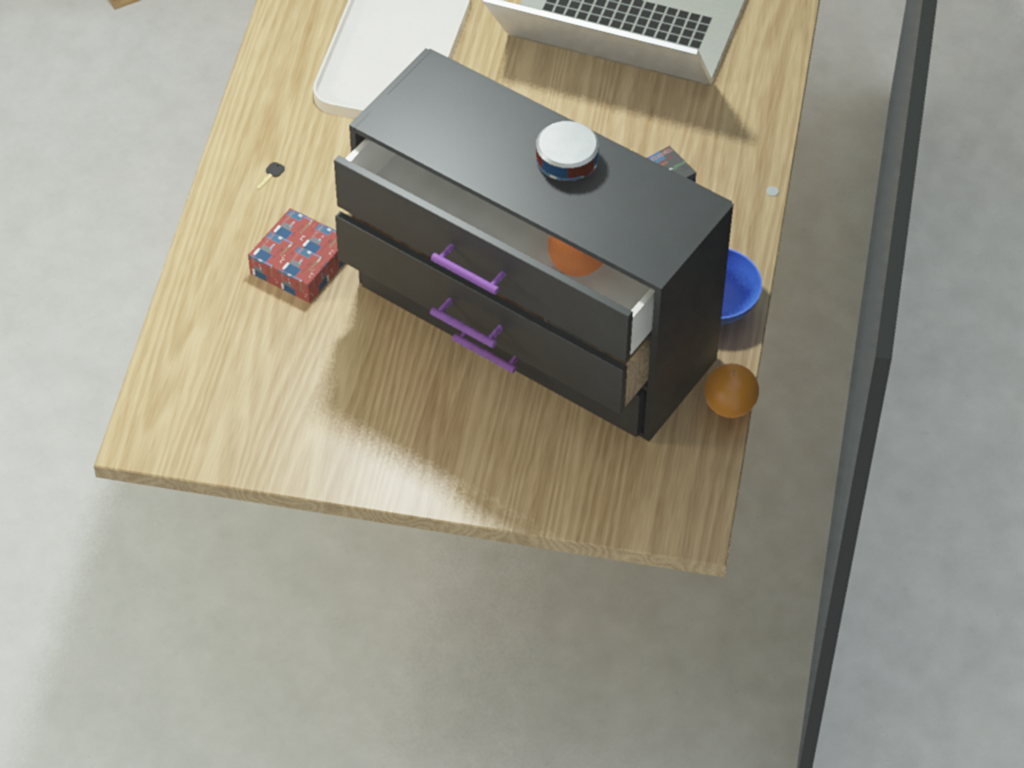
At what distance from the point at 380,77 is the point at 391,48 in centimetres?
6.6

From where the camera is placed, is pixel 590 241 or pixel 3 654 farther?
pixel 3 654

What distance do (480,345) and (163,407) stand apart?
1.516 ft

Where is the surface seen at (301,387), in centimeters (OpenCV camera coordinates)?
(-30.2, 0.5, 379.7)

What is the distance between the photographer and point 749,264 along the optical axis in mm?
3884

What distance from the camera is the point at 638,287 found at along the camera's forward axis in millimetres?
3611

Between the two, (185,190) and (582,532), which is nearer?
(582,532)

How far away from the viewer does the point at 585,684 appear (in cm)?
425.5

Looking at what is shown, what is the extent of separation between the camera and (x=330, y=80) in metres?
4.161

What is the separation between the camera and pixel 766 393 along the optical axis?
15.135ft

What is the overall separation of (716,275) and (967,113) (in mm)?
1539

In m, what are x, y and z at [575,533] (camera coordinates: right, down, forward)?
(0.088, 0.206, 3.646)

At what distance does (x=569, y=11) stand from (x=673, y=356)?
0.825 meters

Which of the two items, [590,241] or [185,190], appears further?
[185,190]

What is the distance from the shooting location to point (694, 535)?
364.5 cm

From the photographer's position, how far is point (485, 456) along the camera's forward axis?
3.724 meters

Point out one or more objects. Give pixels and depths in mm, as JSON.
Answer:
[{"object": "key", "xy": [272, 172], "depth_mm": 4043}, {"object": "can", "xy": [567, 151], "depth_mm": 3571}]

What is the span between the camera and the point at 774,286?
15.616 feet
